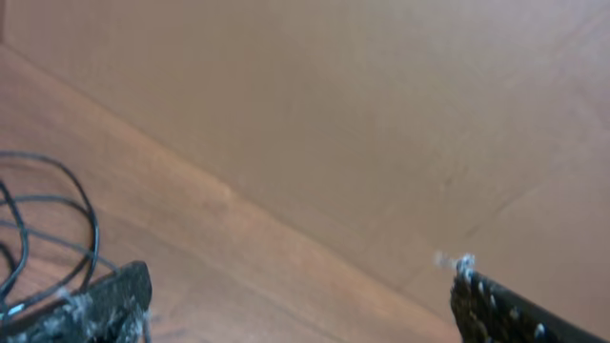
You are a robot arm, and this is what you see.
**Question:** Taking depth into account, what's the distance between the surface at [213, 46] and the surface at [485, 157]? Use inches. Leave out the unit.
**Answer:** 17.3

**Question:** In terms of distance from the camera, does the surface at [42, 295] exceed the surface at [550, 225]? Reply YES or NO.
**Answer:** NO.

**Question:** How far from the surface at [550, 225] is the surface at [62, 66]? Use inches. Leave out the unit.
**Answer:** 33.1

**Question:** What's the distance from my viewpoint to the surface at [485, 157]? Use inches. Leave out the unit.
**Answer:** 18.2

